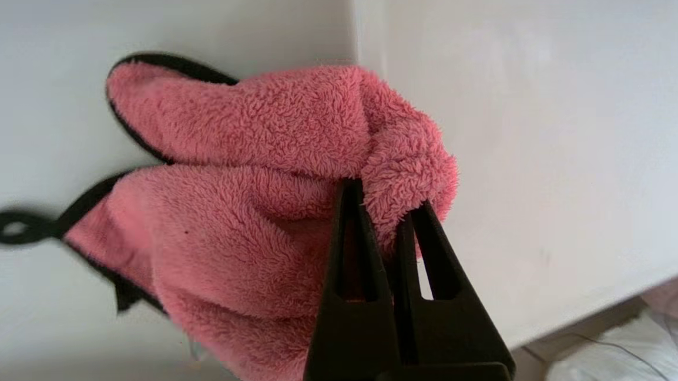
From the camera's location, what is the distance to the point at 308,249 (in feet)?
0.474

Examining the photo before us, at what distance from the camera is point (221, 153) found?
0.489ft

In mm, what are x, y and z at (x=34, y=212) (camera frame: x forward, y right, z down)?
(194, -153, 11)

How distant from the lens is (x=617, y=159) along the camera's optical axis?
28.3cm

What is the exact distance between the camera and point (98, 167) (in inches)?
7.58

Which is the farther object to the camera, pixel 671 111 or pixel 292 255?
pixel 671 111

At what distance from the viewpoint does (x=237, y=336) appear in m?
0.140

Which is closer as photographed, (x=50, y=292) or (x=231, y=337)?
(x=231, y=337)

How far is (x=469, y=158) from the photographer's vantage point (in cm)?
23.5

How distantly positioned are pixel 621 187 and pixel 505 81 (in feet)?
0.494

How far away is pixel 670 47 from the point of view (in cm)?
27.3

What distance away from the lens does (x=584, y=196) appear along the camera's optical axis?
28.0 cm

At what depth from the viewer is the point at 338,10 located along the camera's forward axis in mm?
187

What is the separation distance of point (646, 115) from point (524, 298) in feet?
0.559

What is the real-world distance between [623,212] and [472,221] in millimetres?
157

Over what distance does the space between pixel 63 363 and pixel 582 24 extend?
38.0 cm

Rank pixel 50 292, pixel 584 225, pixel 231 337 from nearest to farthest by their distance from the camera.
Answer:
pixel 231 337 → pixel 50 292 → pixel 584 225

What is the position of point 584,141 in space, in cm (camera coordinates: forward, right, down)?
(26.7, 17.8, -3.5)

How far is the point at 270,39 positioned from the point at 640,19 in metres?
0.258

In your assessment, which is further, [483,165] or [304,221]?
[483,165]

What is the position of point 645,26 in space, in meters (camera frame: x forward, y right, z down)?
(0.259, 0.218, -0.117)

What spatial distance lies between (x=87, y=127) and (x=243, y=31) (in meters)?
0.090

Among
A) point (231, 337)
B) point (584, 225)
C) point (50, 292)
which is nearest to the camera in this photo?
point (231, 337)
